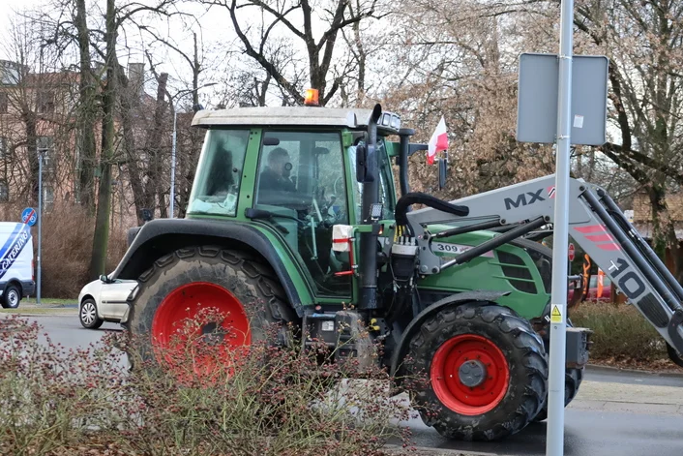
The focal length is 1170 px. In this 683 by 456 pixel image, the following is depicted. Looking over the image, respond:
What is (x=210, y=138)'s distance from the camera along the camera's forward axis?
35.1 feet

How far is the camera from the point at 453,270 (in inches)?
420

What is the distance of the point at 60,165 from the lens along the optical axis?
4193 cm

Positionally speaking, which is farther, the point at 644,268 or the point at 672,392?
the point at 672,392

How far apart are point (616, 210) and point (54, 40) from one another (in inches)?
1086

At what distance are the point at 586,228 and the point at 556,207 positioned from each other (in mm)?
2118

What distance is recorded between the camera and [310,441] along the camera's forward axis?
25.5 feet

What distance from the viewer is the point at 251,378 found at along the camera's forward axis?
7.92 meters

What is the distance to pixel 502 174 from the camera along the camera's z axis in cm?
2682

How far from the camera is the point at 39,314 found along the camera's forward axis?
30773mm

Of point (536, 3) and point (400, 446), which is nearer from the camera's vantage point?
point (400, 446)

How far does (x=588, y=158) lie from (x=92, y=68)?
17744mm

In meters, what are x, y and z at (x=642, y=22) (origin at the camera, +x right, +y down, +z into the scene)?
(6.25, -4.25, 24.38)

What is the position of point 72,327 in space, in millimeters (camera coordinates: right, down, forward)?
(-5653, 2091, 24521)

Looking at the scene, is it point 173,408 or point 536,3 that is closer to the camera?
point 173,408

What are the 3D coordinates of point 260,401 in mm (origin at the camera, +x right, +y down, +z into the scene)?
(-545, 1169, 7890)

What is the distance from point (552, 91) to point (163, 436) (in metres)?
3.59

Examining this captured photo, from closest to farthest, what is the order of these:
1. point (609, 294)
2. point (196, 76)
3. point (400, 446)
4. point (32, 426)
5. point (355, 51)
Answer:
point (32, 426) → point (400, 446) → point (609, 294) → point (355, 51) → point (196, 76)

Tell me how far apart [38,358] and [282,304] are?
114 inches

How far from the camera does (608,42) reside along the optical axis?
79.7ft

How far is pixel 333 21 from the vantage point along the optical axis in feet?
114

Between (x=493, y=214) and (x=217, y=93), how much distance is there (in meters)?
30.7

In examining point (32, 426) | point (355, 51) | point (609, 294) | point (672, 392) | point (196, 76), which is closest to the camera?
point (32, 426)
